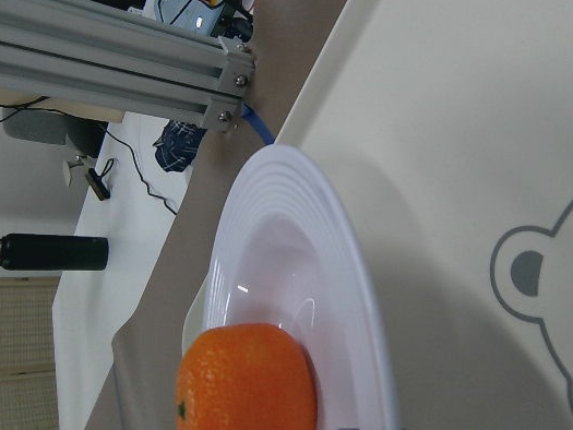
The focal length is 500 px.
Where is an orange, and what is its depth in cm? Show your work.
Location: (246, 389)
Edge pixels: (176, 386), (313, 386)
Apparent span = 313 - 176 = 137 px
True span ≈ 5.7 cm
Depth = focal length · true span / apparent span = 500 · 5.7 / 137 = 20.8 cm
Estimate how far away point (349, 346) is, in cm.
13.9
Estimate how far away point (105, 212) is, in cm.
111.8
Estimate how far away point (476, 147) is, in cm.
21.7
